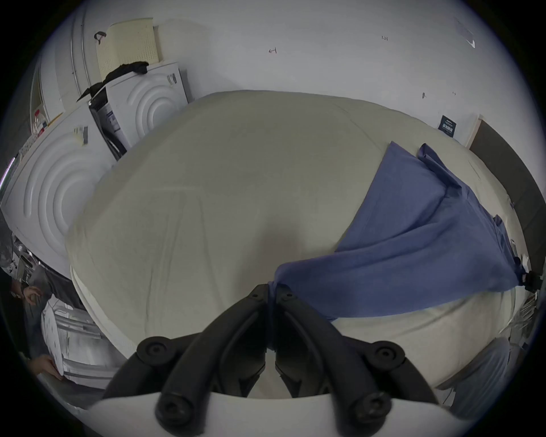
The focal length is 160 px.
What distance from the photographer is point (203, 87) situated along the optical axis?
0.816m

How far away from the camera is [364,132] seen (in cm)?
36.0

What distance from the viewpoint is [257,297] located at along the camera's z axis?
0.093 meters

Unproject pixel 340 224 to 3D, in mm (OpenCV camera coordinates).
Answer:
(85, 6, 195)

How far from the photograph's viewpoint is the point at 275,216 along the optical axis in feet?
0.683

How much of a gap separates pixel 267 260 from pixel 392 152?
1.203 ft

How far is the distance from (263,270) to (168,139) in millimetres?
502

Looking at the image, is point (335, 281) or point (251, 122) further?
point (251, 122)

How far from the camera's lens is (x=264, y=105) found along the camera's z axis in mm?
499

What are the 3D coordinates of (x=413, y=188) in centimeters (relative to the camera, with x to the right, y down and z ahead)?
(25.9, -5.7, 22.1)

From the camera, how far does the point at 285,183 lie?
0.243m

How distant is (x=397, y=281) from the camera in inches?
5.40

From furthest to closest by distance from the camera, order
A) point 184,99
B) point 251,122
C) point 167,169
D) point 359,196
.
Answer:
point 184,99, point 251,122, point 167,169, point 359,196

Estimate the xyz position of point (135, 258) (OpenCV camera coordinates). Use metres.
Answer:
(-0.206, 0.058, 0.179)

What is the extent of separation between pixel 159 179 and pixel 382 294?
41.9 centimetres

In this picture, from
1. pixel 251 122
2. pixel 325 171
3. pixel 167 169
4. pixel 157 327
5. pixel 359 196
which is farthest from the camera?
pixel 251 122

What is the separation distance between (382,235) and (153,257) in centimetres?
30.7

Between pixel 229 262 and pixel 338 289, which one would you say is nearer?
pixel 338 289

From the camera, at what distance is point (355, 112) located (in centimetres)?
47.4

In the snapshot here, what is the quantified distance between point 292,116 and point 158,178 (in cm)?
40.0

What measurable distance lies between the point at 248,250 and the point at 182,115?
0.726 metres

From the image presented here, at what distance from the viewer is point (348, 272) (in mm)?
146

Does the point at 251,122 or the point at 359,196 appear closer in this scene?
the point at 359,196
